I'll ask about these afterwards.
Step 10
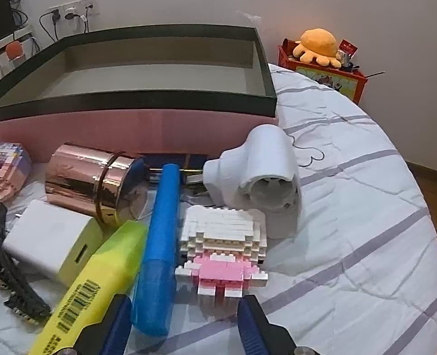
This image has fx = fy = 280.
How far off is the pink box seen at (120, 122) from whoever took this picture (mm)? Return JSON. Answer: {"result_mm": 184}
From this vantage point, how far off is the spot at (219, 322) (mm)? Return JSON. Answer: {"result_mm": 119}
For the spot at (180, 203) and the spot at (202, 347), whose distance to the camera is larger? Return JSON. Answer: {"result": "spot at (180, 203)"}
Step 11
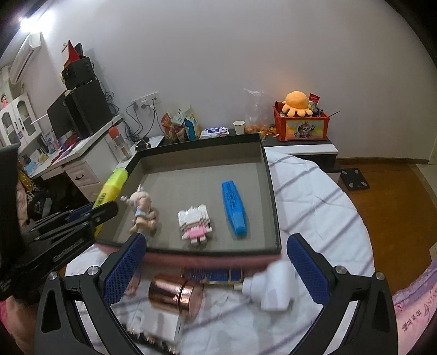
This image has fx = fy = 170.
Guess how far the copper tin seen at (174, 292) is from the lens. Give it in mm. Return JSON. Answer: {"result_mm": 151}
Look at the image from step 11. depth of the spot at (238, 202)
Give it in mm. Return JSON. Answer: {"result_mm": 253}
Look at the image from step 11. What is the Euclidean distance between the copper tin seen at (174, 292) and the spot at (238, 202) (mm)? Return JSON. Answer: {"result_mm": 158}
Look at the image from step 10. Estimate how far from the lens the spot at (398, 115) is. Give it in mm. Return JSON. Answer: {"result_mm": 1234}
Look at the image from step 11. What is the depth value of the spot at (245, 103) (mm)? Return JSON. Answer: {"result_mm": 1005}
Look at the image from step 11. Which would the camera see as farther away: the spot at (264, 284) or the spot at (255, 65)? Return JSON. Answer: {"result": "spot at (255, 65)"}
